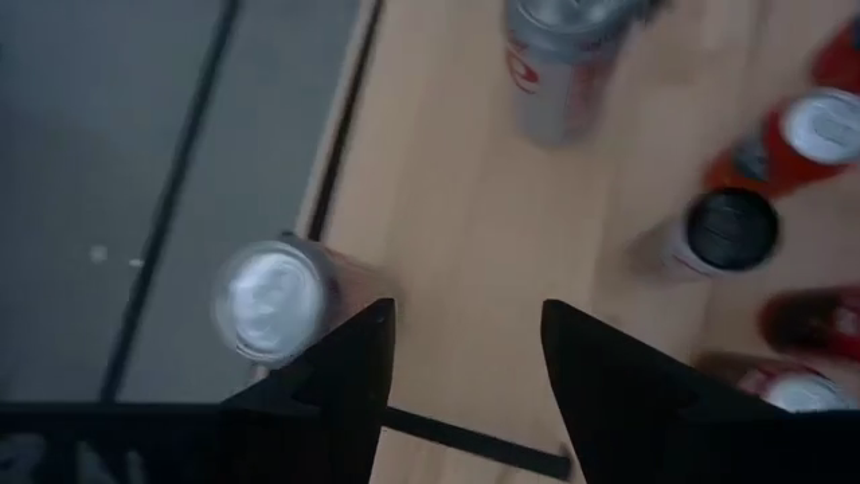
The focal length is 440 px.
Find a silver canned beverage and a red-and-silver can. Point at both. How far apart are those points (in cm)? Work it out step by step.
Silver canned beverage: at (293, 288), depth ≈ 19.6 cm
Red-and-silver can: at (566, 32), depth ≈ 19.7 cm
Offset across the image ≈ 17.0 cm
Depth offset = 19.7 − 19.6 = 0.1 cm
Distance = √(offset across the image² + depth offset²) = √(17.0² + 0.1²) = 17.0 cm
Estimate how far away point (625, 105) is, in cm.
44.7
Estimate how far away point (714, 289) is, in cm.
40.3
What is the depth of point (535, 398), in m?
0.28
